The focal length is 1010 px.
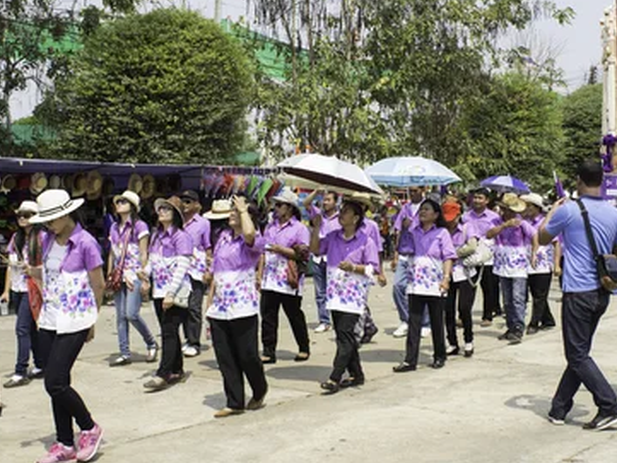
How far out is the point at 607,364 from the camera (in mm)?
9595

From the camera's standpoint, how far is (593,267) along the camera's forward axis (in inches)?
272

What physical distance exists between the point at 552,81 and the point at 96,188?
14.2 m

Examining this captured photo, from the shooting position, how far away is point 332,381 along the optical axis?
332 inches

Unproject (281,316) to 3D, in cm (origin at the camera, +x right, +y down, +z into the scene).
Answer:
(-39, 122, 1456)

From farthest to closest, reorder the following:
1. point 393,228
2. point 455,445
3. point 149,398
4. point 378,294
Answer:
1. point 393,228
2. point 378,294
3. point 149,398
4. point 455,445

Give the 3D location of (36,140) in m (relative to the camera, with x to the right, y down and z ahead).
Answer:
(-5.54, -1.86, 21.08)

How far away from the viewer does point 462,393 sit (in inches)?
327

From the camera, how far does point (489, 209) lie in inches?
502

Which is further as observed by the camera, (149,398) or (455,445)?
(149,398)

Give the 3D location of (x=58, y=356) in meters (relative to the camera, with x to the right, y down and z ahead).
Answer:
(-1.52, 0.76, 6.31)

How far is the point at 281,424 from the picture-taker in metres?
7.30

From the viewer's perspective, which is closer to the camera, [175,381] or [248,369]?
[248,369]

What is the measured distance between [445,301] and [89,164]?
7.11 metres

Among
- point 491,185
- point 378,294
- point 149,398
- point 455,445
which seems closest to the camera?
point 455,445

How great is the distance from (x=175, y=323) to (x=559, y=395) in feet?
11.3

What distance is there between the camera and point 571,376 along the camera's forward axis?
7015 mm

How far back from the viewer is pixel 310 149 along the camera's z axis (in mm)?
20495

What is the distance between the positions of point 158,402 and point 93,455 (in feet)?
6.17

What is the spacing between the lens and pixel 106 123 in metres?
19.3

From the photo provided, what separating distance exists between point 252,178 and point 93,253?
11202mm

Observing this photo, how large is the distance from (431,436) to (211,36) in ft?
45.9

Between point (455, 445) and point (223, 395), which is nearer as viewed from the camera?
point (455, 445)
